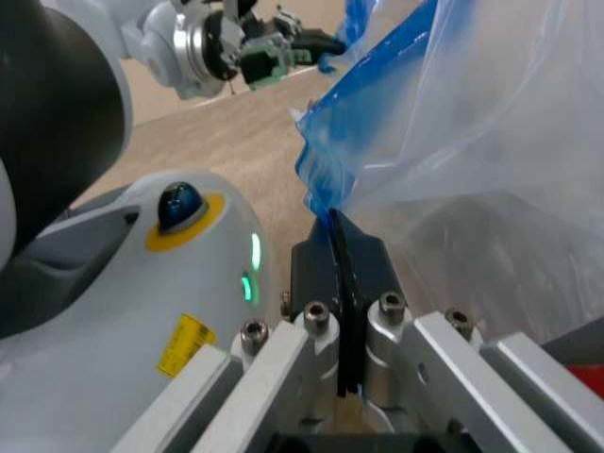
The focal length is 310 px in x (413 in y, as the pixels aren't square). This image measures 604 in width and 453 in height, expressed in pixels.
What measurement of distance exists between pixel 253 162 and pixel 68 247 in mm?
825

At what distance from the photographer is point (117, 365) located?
213 millimetres

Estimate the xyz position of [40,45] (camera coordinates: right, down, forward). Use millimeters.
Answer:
(-205, -108, 240)

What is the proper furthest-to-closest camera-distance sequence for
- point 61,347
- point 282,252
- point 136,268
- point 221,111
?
point 221,111, point 282,252, point 136,268, point 61,347

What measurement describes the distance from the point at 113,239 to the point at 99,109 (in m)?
0.133

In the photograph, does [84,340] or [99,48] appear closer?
[84,340]

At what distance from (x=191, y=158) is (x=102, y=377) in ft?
4.507

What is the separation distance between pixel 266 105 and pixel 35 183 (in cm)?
161.4

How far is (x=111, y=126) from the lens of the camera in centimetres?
32.5

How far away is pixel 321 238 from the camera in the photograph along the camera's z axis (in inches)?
4.96

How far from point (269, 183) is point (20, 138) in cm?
78.3

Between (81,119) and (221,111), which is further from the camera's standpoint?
(221,111)

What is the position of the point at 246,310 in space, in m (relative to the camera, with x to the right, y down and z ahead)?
(-0.049, 0.058, 0.285)

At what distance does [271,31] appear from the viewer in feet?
1.203

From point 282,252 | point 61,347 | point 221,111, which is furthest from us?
point 221,111

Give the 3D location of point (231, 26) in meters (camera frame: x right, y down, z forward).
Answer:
(-0.081, -0.182, 0.369)

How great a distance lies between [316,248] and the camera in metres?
0.120

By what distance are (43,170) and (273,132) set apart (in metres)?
1.148

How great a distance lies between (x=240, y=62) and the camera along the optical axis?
36.4 centimetres

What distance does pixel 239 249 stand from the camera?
0.975 feet

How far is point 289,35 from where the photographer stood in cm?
35.0

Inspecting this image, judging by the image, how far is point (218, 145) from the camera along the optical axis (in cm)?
148.8
